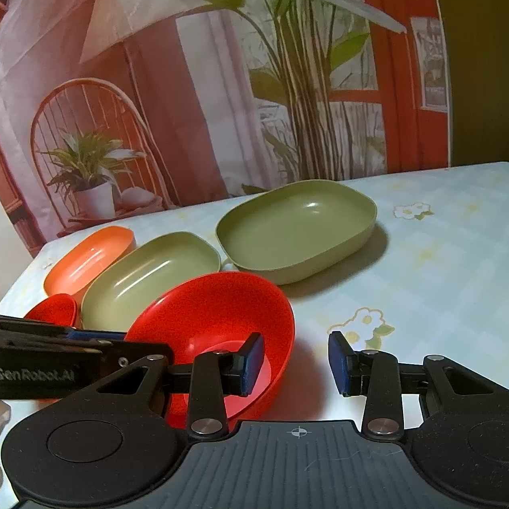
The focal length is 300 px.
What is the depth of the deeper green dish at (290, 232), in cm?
29.6
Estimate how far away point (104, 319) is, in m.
0.26
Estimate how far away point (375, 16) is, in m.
0.30
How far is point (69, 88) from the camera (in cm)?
38.6
